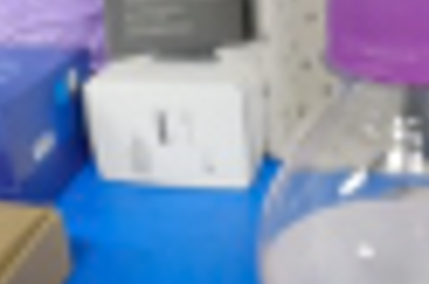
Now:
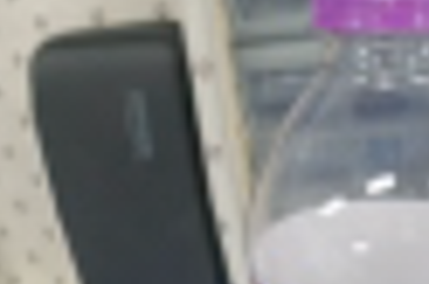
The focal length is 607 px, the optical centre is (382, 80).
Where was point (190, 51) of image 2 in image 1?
out of view
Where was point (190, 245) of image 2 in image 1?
out of view
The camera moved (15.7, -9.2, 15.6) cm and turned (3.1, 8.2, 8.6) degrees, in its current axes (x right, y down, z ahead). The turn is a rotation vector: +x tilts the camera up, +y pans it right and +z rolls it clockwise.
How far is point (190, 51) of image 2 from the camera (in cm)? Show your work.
In image 1: out of view, so can't triangulate
Depth: about 31.4 cm
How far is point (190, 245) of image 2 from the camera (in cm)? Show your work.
In image 1: out of view, so can't triangulate
Depth: about 34.8 cm
